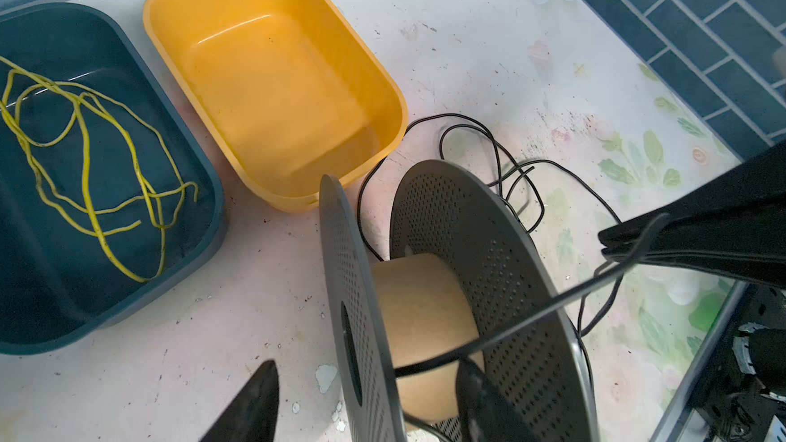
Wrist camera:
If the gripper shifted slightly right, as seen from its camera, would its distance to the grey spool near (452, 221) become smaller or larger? Smaller
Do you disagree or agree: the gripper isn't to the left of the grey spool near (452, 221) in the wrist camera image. Disagree
